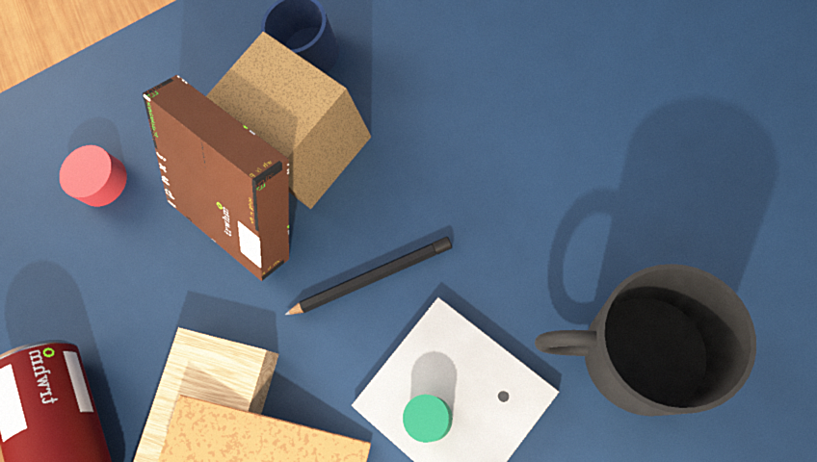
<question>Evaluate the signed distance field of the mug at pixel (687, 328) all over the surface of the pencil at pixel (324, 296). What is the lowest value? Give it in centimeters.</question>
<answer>10.4cm</answer>
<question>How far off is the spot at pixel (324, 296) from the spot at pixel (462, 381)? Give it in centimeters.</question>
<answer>12.6cm</answer>
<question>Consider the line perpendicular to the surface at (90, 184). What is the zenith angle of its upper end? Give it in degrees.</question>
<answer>0 deg</answer>
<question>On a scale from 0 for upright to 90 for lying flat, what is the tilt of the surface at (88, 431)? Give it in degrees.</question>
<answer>12 deg</answer>
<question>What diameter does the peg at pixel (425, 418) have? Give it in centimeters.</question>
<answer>3.2cm</answer>
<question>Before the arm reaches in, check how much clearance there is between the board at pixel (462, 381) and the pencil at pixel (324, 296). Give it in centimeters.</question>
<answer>3.3cm</answer>
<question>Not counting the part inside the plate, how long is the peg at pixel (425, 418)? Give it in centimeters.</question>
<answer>2.7cm</answer>
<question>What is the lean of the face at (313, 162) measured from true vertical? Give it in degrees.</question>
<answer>0 deg</answer>
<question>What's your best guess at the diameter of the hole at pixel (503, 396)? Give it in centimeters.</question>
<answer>0.8cm</answer>
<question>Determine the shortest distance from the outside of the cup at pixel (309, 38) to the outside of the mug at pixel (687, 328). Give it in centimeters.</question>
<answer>29.5cm</answer>
